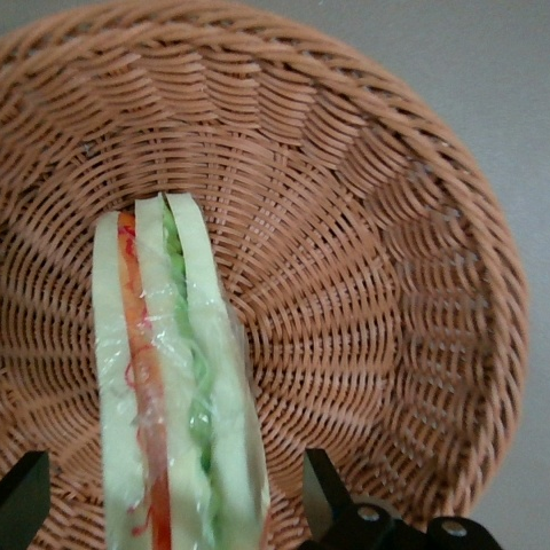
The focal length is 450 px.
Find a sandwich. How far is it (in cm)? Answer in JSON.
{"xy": [170, 378], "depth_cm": 14.8}
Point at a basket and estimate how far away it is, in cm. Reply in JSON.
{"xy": [384, 229], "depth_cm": 21.2}
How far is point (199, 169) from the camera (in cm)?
20.9
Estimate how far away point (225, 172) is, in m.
0.209
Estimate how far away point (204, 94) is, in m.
0.193
